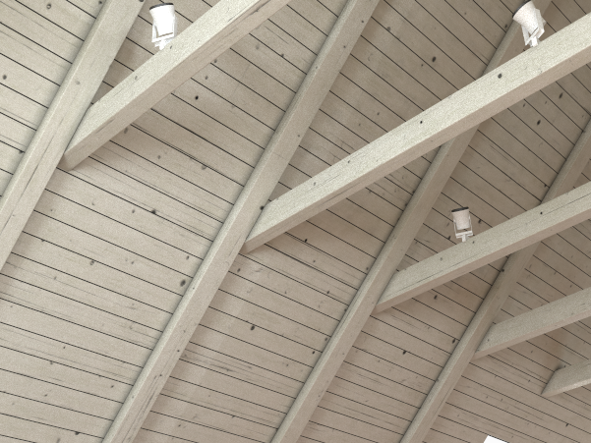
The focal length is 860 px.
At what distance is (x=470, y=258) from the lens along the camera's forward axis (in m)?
2.71

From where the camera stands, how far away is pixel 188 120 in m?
2.38

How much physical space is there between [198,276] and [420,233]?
33.4 inches

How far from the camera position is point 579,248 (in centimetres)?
348

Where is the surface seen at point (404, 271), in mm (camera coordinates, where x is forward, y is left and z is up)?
(2890, -367, -169)

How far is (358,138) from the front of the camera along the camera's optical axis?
271 cm

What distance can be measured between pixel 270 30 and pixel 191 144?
1.25 ft

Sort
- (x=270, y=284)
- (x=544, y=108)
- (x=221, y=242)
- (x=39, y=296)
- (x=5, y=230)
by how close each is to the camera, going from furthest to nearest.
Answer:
1. (x=544, y=108)
2. (x=270, y=284)
3. (x=221, y=242)
4. (x=39, y=296)
5. (x=5, y=230)

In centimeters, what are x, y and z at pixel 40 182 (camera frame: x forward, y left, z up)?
(218, 62, 9)

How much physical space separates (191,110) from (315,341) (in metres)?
0.93

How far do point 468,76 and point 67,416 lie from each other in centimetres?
165

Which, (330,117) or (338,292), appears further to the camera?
(338,292)

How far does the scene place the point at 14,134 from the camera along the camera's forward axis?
84.9 inches

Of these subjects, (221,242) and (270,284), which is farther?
(270,284)

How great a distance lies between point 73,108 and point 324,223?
0.89 metres

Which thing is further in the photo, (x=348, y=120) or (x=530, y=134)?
(x=530, y=134)

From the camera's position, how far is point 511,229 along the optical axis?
8.65ft

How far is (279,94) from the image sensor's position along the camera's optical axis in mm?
2507

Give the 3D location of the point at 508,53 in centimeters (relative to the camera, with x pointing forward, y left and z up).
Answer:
(286, -70, 55)

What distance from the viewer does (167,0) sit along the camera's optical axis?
7.38ft

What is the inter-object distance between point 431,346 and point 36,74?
1747mm

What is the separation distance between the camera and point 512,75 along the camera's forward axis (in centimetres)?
205

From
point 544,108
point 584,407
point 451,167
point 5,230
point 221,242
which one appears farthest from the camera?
point 584,407
